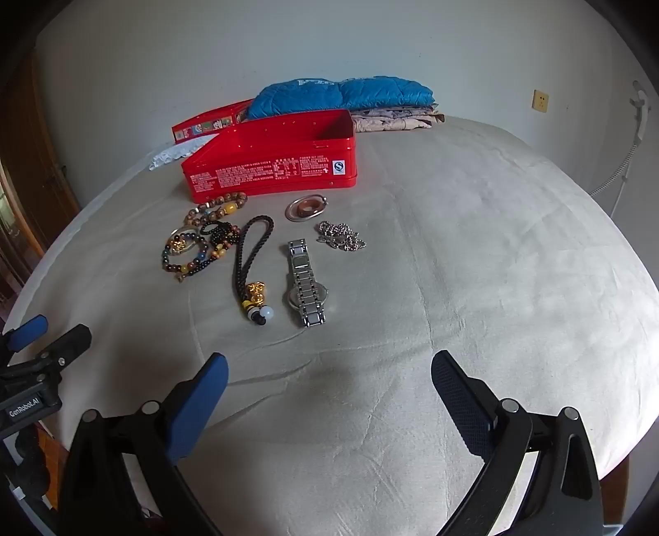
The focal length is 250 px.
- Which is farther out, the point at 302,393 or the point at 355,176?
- The point at 355,176.
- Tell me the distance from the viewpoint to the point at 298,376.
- Approximately 157mm.
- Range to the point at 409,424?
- Approximately 129mm.
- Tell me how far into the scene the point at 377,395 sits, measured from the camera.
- Approximately 145mm.
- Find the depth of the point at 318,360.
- Approximately 164mm.
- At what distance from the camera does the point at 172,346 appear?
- Approximately 175mm.
